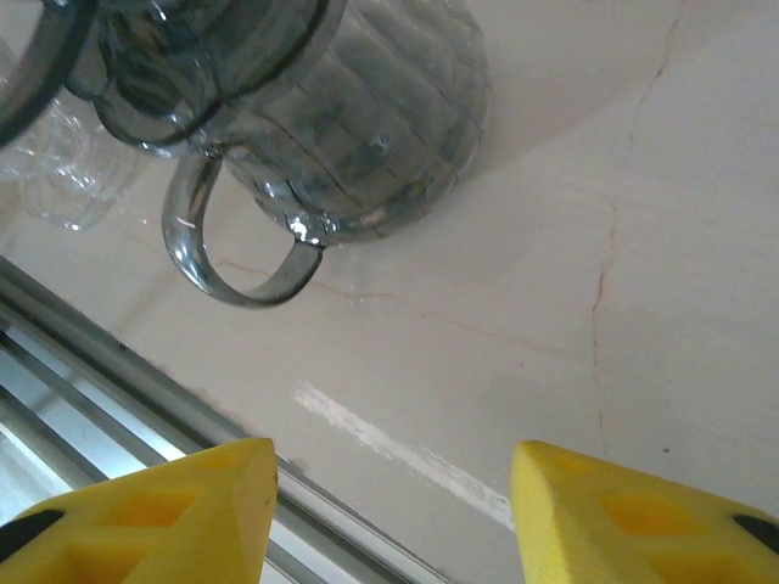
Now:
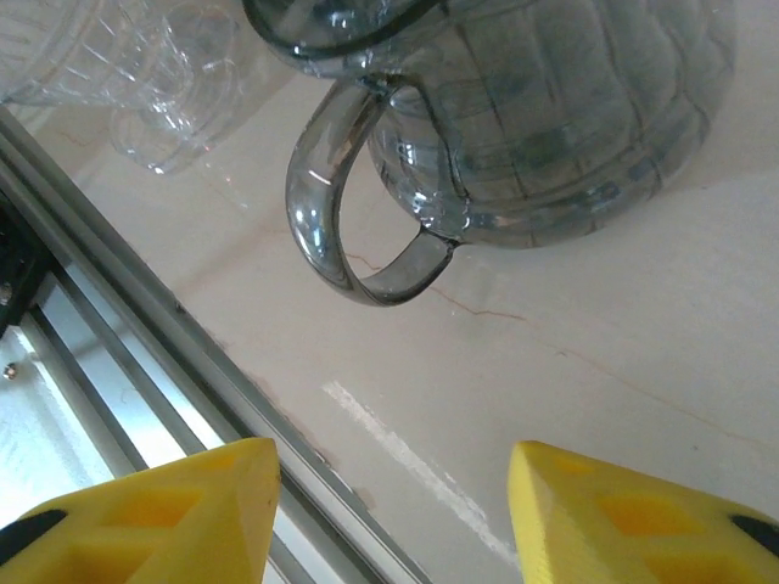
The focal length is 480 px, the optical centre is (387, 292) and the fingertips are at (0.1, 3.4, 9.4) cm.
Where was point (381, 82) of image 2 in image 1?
[213, 148]
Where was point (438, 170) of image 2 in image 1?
[291, 196]
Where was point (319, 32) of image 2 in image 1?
[161, 127]
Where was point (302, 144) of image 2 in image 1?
[170, 198]
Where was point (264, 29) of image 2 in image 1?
[119, 133]
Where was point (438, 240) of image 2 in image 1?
[310, 246]
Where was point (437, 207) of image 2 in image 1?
[306, 222]
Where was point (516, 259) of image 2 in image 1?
[378, 249]
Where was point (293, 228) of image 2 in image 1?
[177, 263]
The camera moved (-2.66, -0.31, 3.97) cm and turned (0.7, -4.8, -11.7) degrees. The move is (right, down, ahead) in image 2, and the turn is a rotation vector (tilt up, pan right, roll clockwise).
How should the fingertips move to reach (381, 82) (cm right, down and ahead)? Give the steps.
Match in image 1: (213, 148)
Lens distortion: small
With the camera's turn undone = (213, 148) rotated by (-0.7, 4.8, 11.7) degrees = (289, 130)
Parallax in x = 289 - 381 = -92 px
Pixels from centre = 289 - 387 = -98 px
Depth = (focal length · move right - pixels from centre · move ahead) / parallax = (480 · (-2.66) - (-98) · 3.97) / (-92) = (-1276.8 - (-389.06)) / (-92) = -887.74 / (-92) = 9.6 cm
Right of the camera = (x - centre x) · depth / focal length = (381 - 387) · 9.6 / 480 = -0.1 cm
Down from the camera = (y - centre y) · depth / focal length = (82 - 292) · 9.6 / 480 = -4.2 cm
Offset = (right, down, depth) - fingertips = (-0.1, -4.2, 9.6) - (0.1, 3.4, 9.4) = (-0.2, -7.6, 0.2) cm
Between the fingers? no
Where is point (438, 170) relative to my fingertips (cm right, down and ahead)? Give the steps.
Match in image 1: (291, 196)
Lens distortion: small
With the camera's turn undone = (291, 196) rotated by (-0.7, 4.8, 11.7) degrees = (353, 190)
Parallax in x = 353 - 438 = -85 px
Pixels from centre = 353 - 387 = -34 px
Depth = (focal length · move right - pixels from centre · move ahead) / parallax = (480 · (-2.66) - (-34) · 3.97) / (-85) = (-1276.8 - (-134.98)) / (-85) = -1141.82 / (-85) = 13.4 cm
Right of the camera = (x - centre x) · depth / focal length = (438 - 387) · 13.4 / 480 = 1.4 cm
Down from the camera = (y - centre y) · depth / focal length = (170 - 292) · 13.4 / 480 = -3.4 cm
Offset = (right, down, depth) - fingertips = (1.4, -3.4, 13.4) - (0.1, 3.4, 9.4) = (1.3, -6.8, 4.0) cm
Between the fingers? no
